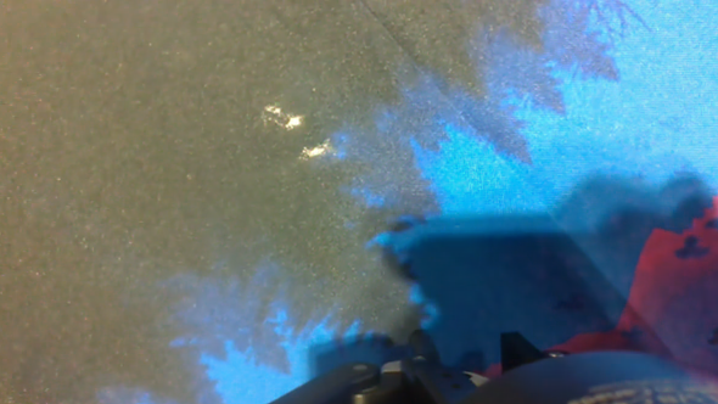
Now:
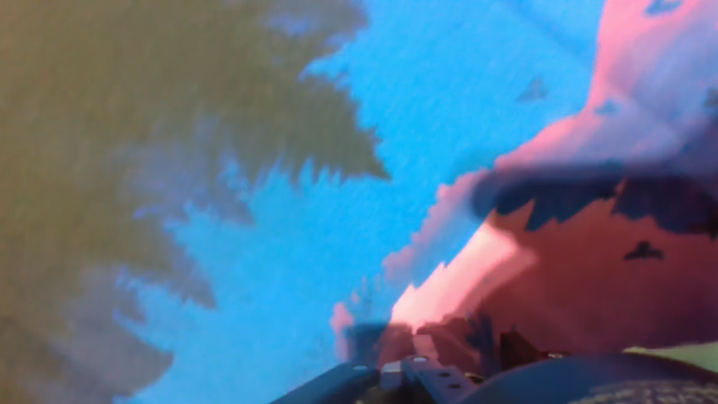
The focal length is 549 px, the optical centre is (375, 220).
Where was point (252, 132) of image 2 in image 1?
[308, 287]
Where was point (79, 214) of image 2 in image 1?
[115, 334]
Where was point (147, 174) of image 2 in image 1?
[195, 308]
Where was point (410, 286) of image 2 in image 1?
out of view
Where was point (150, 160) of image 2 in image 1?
[201, 295]
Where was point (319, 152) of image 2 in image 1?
[367, 317]
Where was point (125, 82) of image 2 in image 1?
[196, 218]
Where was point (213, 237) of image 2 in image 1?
[246, 379]
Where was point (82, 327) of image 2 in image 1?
out of view
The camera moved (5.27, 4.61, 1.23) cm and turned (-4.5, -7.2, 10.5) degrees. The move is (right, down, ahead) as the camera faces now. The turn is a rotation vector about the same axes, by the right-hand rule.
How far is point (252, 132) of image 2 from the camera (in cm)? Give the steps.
Match in image 1: (308, 287)
Lens distortion: small
Without the rotation = (308, 287) rotated by (4.5, 7.2, -10.5) degrees = (386, 248)
Shift in x = 386 − 252 = 134 px
Pixels from centre = 386 − 375 = 11 px
Depth = (focal length × move right − pixels from centre × move ahead) ÷ shift = (549 × 5.27 − 11 × 1.23) ÷ 134 = (2893.23 − 13.53) ÷ 134 = 2879.7 ÷ 134 = 21.5 cm
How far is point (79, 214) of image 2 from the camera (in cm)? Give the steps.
Match in image 1: (115, 334)
Lens distortion: small
Without the rotation = (115, 334) rotated by (4.5, 7.2, -10.5) degrees = (217, 322)
Shift in x = 217 − 79 = 138 px
Pixels from centre = 217 − 375 = -158 px
Depth = (focal length × move right − pixels from centre × move ahead) ÷ shift = (549 × 5.27 − (-158) × 1.23) ÷ 138 = (2893.23 − (-194.34)) ÷ 138 = 3087.57 ÷ 138 = 22.4 cm
